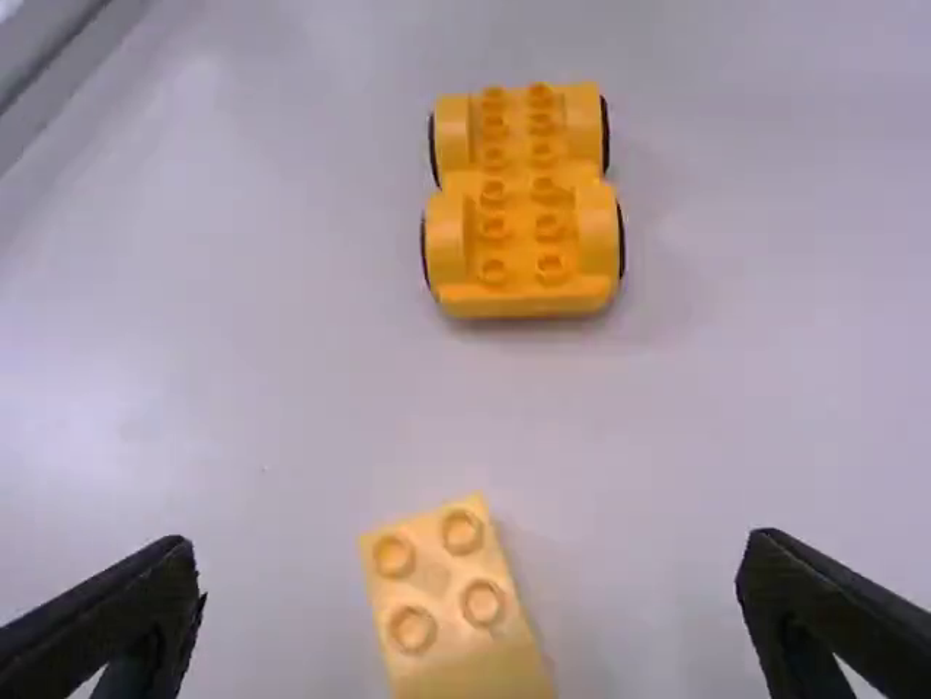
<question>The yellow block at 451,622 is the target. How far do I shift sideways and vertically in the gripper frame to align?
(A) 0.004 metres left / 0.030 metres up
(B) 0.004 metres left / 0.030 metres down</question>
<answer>B</answer>
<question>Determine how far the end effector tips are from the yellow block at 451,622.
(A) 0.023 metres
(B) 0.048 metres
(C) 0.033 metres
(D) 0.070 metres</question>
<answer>C</answer>
